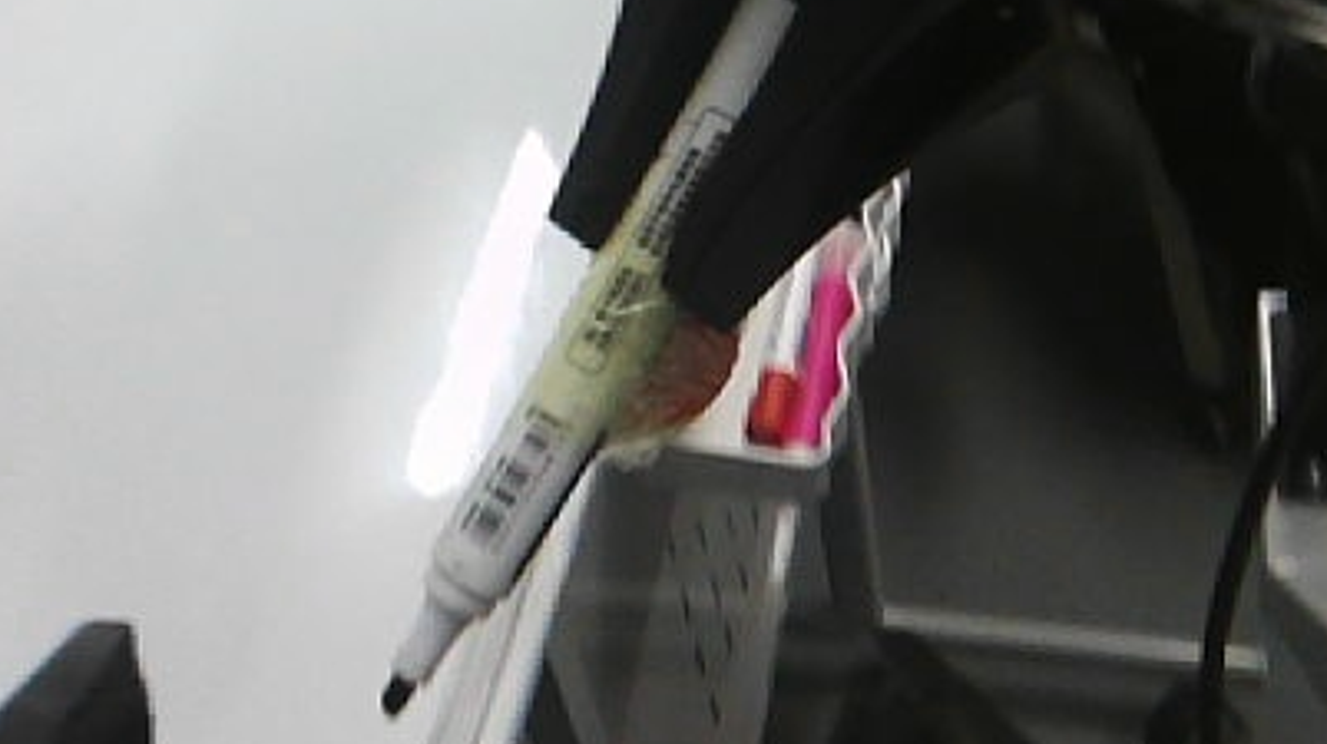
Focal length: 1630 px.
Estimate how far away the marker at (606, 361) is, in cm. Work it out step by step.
Physical span ≈ 1.4 cm
Edges: (556, 333), (640, 380)
Span in the image = sqrt((640 - 556)^2 + (380 - 333)^2) = 96 px
Distance = focal length * physical span / span in the image = 1630 * 1.4 / 96 = 23.8 cm
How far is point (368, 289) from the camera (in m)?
0.427
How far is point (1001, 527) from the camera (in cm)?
132.1
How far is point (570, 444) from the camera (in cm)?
22.7
